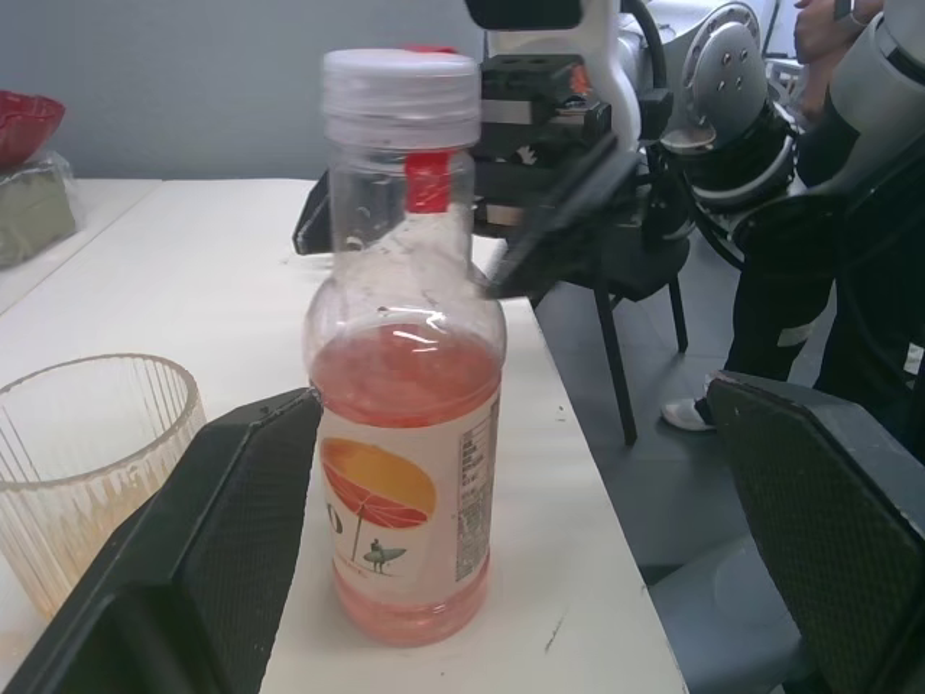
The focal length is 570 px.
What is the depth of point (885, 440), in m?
0.07
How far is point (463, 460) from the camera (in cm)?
16.7
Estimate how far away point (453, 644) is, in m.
0.21
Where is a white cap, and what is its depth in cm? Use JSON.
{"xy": [390, 97], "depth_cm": 12.2}
